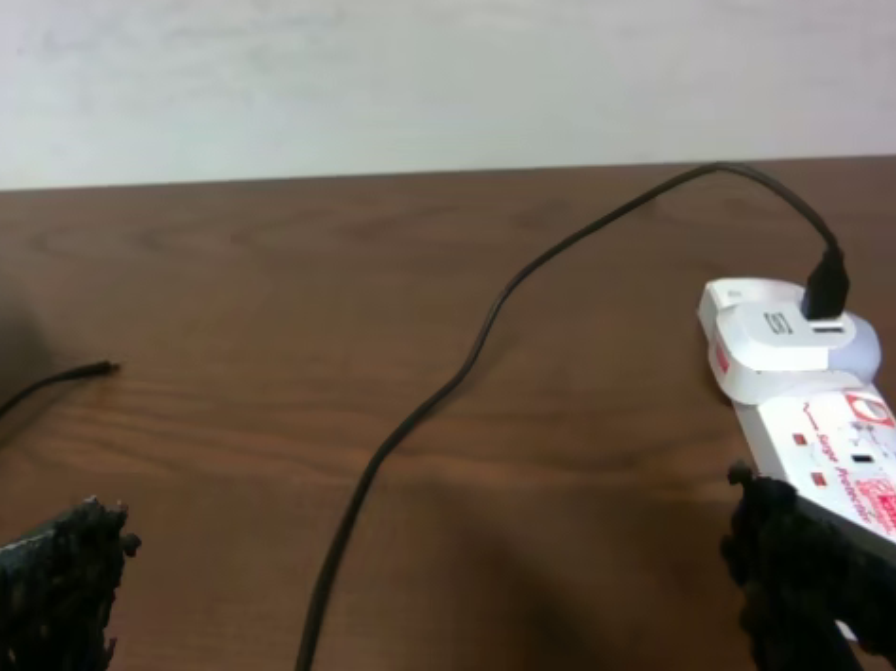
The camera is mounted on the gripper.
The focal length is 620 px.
1. If rows were numbered upward starting from the bottom edge, which of the socket at (840, 435) or the white adapter at (777, 331) would be in a lower-numbered row?
The socket
2. If you swept your eyes down from the top edge of the picture, which of the white adapter at (777, 331) or the socket at (840, 435) would you come to first?
The white adapter
3. Were the socket at (840, 435) exchanged with an item placed at the very middle of the picture, in which direction, left or right, would the item be carried?
Right
